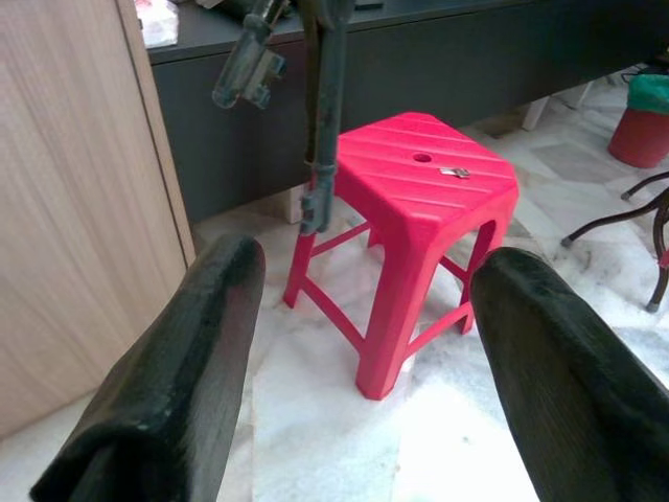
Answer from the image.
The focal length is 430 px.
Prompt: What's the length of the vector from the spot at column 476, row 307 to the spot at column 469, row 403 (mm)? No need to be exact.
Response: 876

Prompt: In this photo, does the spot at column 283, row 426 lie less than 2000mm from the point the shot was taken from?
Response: yes

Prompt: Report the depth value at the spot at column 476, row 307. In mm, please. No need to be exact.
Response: 104

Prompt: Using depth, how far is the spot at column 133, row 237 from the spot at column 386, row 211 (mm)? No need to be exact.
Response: 359

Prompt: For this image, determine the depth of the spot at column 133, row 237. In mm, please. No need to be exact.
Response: 587

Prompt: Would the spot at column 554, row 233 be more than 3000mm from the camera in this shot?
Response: no

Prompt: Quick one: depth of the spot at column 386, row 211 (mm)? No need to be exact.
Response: 630

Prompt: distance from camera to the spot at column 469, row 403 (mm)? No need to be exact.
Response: 884

